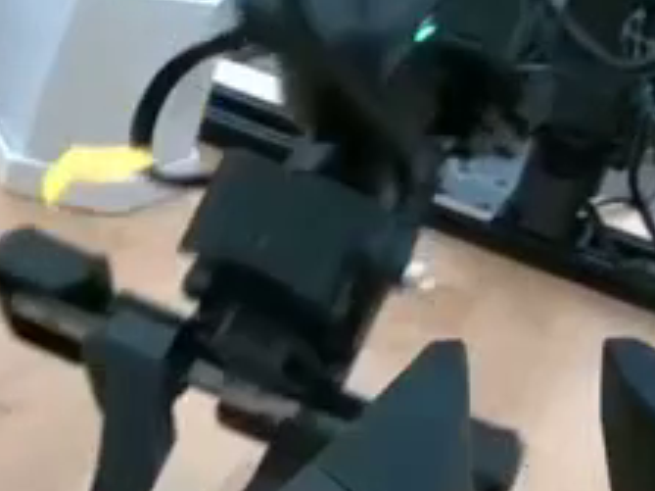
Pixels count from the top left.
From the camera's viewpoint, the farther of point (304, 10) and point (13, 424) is point (13, 424).
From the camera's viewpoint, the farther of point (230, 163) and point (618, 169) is point (618, 169).
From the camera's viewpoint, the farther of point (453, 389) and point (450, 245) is point (450, 245).
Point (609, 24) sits 54.8 centimeters from the camera.
